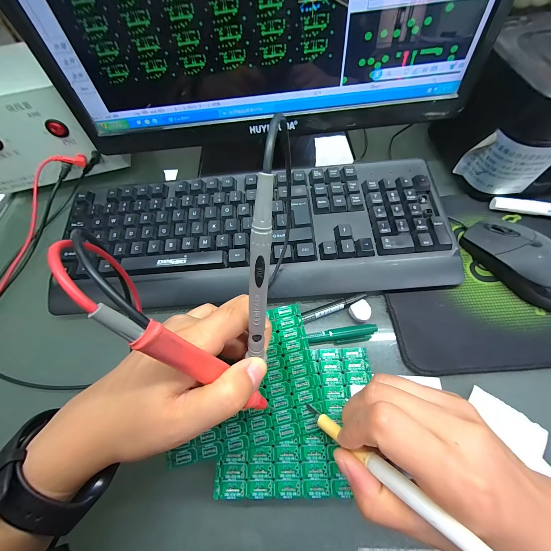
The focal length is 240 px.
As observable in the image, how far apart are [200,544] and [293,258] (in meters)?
0.241

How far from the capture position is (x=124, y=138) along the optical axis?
299 millimetres

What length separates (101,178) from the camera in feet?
1.233

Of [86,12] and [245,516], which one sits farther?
[86,12]

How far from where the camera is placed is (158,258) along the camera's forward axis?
262 mm

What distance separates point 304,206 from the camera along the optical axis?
274mm

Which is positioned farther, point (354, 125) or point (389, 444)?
point (354, 125)

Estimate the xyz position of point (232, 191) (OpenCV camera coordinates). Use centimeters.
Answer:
(-5.1, -10.0, 28.9)

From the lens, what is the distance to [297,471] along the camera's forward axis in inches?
6.97

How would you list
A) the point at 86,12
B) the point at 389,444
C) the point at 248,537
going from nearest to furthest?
the point at 389,444, the point at 248,537, the point at 86,12

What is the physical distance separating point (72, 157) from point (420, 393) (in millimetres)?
473

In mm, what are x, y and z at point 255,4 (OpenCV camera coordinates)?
(-17, -236, 212)

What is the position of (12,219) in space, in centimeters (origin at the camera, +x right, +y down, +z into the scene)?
(-37.8, -8.0, 35.0)

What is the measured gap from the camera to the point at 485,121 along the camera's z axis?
0.881 ft

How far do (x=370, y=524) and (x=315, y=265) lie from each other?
0.696 feet

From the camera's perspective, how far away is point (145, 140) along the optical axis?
0.306m

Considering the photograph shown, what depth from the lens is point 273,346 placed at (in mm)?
206

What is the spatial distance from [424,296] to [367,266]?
66mm

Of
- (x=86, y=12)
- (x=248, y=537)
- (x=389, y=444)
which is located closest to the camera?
(x=389, y=444)

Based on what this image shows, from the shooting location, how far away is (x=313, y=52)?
239mm

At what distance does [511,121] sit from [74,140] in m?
0.507

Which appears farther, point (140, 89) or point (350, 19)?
point (140, 89)

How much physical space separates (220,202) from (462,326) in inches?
11.25
